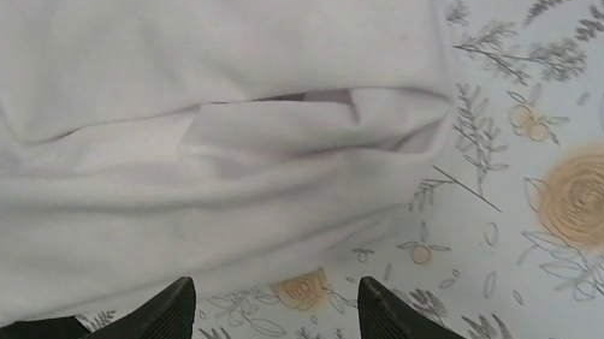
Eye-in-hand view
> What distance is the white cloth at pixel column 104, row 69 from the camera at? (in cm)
23.1 cm
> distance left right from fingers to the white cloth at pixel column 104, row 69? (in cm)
8.5 cm left
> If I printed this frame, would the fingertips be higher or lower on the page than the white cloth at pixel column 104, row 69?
lower
